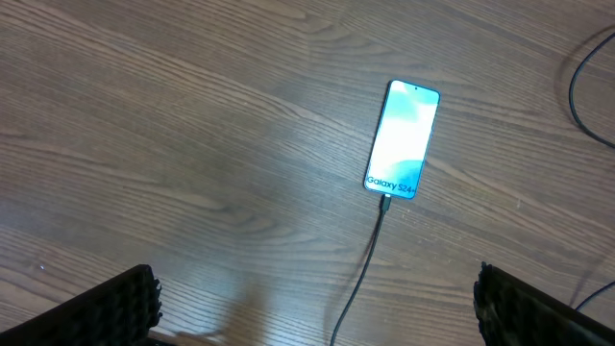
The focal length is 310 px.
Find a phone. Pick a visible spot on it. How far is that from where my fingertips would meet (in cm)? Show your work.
Where the fingertips would meet: pixel (305, 284), depth ≈ 9.5 cm
Phone: pixel (410, 101), depth ≈ 43.2 cm
Forward = object depth - fingertip depth = 43.2 - 9.5 = 33.7 cm
Right of the fingertips ≈ 14.3 cm
Down from the fingertips ≈ -13.4 cm
Total distance = sqrt(forward^2 + right^2 + down^2) = sqrt(33.7^2 + 14.3^2 + (-13.4)^2) = 39.0 cm
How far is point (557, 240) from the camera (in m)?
0.47
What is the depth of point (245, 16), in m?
0.42
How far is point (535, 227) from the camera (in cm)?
46.6
